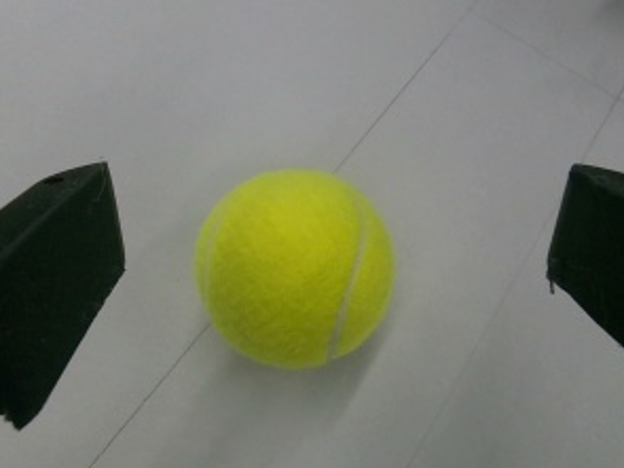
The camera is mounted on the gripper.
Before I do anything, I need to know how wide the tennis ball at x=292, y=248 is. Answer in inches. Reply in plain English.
To grasp the tennis ball at x=292, y=248, the gripper must open about 2.4 inches.
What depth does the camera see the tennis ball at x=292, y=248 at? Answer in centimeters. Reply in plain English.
From the viewpoint of this photo, the tennis ball at x=292, y=248 is 12.8 centimeters away.
